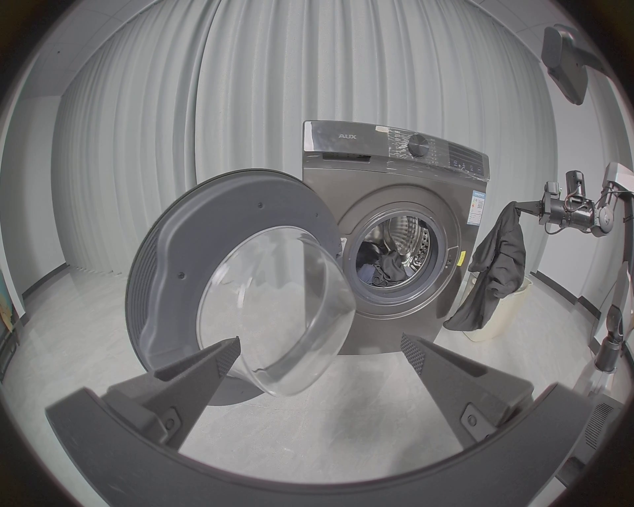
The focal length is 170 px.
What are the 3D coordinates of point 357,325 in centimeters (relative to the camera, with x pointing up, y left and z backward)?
(-27.1, -15.0, -59.3)

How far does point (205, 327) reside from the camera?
0.600 feet

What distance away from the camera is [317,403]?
481mm

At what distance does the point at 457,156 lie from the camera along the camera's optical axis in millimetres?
365

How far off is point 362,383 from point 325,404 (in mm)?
167

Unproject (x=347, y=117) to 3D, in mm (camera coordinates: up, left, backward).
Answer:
(746, -168, -783)

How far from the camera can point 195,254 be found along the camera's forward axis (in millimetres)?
163

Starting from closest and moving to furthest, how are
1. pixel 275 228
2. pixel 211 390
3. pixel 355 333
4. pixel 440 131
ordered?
pixel 211 390
pixel 275 228
pixel 355 333
pixel 440 131

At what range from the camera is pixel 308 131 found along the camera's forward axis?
1.202 feet

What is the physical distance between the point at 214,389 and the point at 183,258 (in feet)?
0.46

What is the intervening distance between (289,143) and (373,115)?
0.49 m

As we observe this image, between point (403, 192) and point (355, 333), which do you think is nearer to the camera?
point (403, 192)

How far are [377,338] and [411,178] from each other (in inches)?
23.11

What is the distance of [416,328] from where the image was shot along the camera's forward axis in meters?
0.61

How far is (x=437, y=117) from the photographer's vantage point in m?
0.73

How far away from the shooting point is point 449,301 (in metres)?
0.56

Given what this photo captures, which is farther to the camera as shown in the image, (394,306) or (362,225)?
(394,306)
